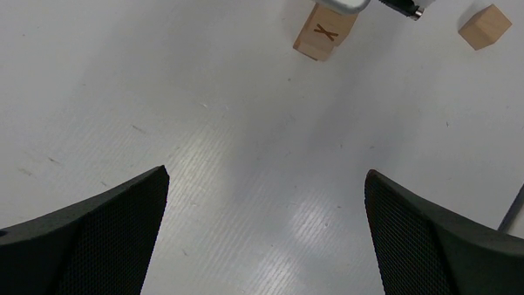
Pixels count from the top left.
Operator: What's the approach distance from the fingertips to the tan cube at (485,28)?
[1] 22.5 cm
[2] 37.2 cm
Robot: [1]
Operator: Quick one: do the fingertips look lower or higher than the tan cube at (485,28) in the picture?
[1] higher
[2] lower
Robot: [2]
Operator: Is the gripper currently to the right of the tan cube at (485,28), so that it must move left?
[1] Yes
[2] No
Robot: [2]
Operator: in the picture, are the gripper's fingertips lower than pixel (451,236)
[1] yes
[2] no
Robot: [2]
